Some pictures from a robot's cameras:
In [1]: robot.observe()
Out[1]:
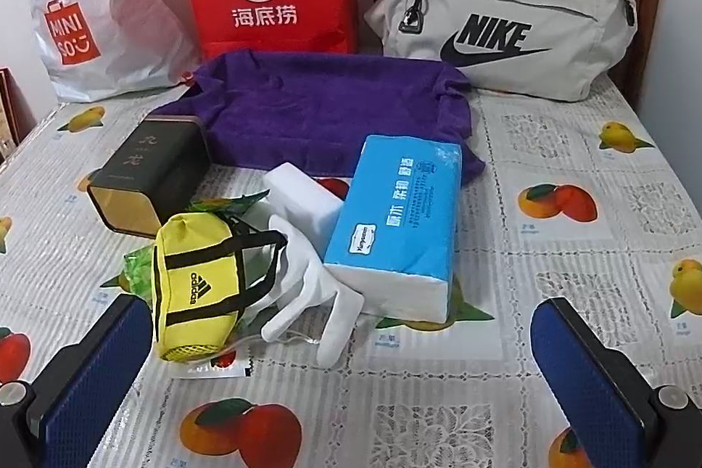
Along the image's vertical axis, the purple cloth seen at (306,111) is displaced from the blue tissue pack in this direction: up.
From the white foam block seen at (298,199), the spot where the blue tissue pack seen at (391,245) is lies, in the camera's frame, 7 cm to the right, 3 cm down and 6 cm back.
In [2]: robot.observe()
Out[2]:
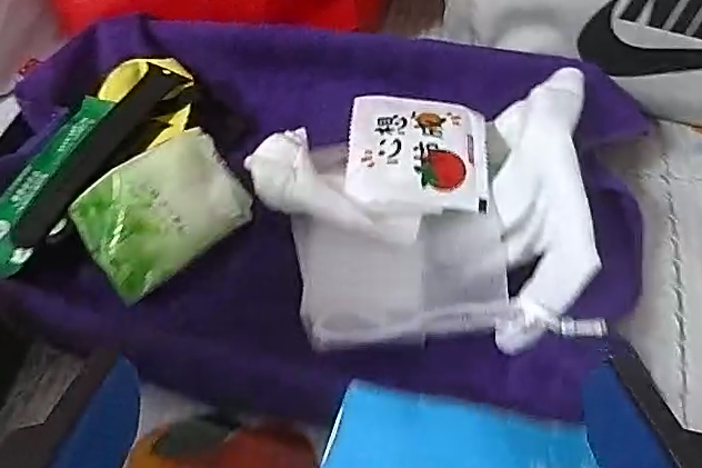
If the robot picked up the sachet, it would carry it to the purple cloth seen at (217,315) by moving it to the left in the frame.
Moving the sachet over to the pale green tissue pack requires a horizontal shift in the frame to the left.
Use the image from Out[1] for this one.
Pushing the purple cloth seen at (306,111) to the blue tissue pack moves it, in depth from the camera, closer
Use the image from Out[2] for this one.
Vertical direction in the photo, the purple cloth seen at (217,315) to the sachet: up.
